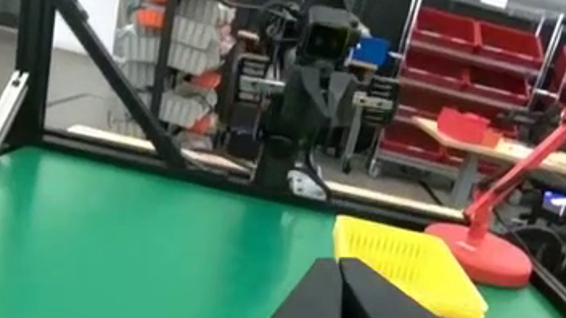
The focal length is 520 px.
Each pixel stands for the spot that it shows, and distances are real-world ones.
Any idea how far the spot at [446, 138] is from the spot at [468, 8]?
About 6.9 feet.
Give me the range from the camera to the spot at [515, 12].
About 12.7 feet.
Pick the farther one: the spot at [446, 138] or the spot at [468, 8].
The spot at [468, 8].
